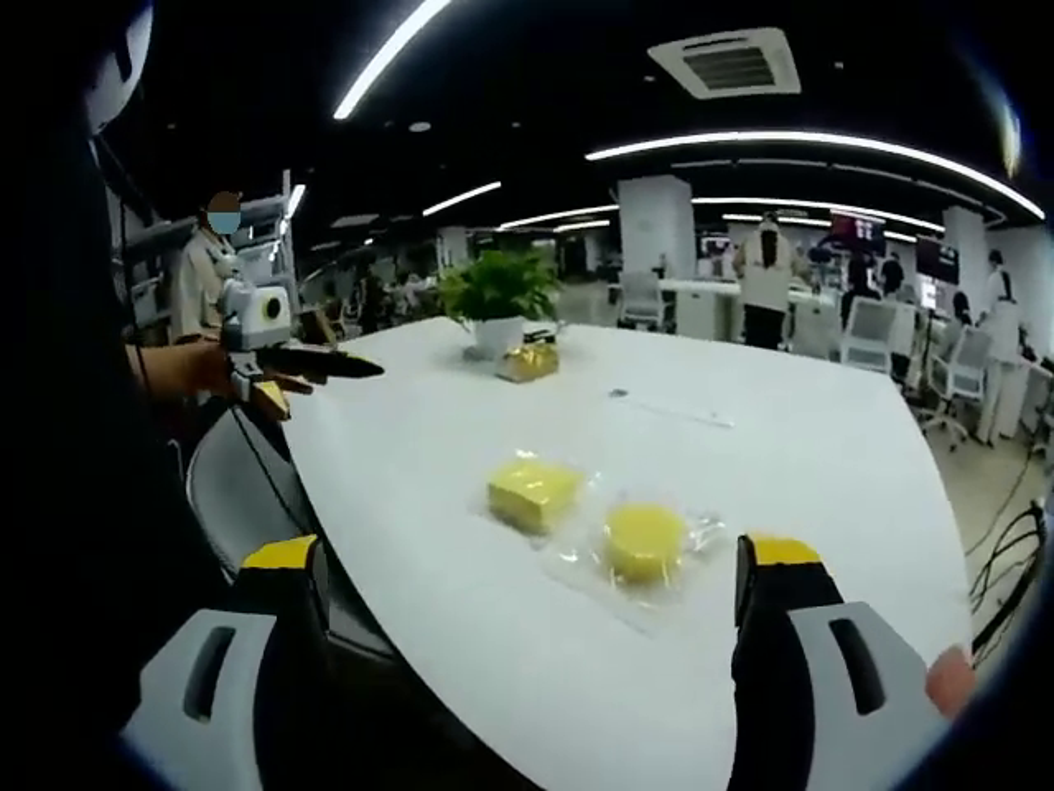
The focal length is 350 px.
Query: Would a line sliding down from the top of the photo reach the round yellow silicone block @ [646, 534] before the potted plant @ [503, 289]?
Options: yes | no
Result: no
Query: Scanning the photo bottom row first and moving up, which gets encountered later, the potted plant @ [503, 289] or the round yellow silicone block @ [646, 534]?
Options: the potted plant | the round yellow silicone block
Result: the potted plant
Query: Is the arm less likely to bump nearby things while moving the potted plant @ [503, 289] than while moving the round yellow silicone block @ [646, 534]?
Options: yes | no
Result: no
Query: Suppose a drawer is sized exactly for the round yellow silicone block @ [646, 534]. Could the potted plant @ [503, 289] go in it?
Options: no | yes
Result: no
